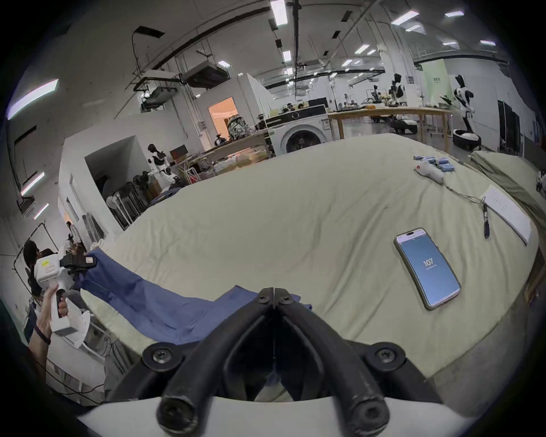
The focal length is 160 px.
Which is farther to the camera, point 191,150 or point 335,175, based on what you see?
point 191,150

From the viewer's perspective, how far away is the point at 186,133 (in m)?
5.202

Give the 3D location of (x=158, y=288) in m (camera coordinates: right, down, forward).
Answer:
(-0.300, 0.183, 0.328)

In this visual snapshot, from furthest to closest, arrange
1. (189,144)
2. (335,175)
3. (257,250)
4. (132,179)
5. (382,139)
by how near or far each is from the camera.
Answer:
1. (189,144)
2. (132,179)
3. (382,139)
4. (335,175)
5. (257,250)

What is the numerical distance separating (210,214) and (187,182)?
4100 millimetres

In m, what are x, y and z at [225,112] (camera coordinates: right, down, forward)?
(-1.897, -4.244, 5.420)

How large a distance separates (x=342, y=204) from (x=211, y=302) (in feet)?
1.216

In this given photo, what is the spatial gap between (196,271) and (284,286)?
22.6cm

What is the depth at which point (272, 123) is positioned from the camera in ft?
4.443

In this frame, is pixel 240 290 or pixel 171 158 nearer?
pixel 240 290

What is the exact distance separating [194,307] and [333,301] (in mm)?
249

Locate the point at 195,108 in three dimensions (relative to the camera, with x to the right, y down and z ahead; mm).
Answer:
(-3086, -4387, 4993)

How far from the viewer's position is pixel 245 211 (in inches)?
20.48

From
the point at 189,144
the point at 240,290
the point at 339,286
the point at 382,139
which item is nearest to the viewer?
the point at 339,286

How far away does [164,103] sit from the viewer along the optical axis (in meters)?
4.354

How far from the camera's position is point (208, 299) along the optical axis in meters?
0.278

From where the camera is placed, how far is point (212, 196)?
760 mm

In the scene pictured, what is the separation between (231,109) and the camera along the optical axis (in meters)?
5.309

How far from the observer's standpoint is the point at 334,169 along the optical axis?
57.4 cm

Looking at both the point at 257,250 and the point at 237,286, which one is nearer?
the point at 237,286

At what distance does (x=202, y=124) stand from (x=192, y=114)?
24.69 inches

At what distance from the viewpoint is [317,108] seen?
4.015 feet

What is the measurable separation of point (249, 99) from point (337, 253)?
666.1cm
